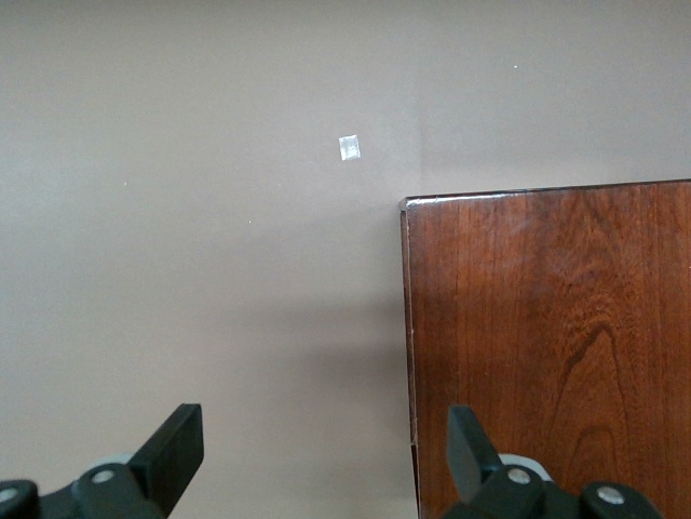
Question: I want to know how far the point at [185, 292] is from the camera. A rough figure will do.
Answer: roughly 59cm

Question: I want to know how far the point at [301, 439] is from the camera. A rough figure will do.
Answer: roughly 60cm

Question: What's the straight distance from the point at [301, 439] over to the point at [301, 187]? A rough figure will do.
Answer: roughly 36cm

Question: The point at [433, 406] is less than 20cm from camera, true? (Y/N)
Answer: N

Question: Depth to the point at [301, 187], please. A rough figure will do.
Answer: roughly 56cm

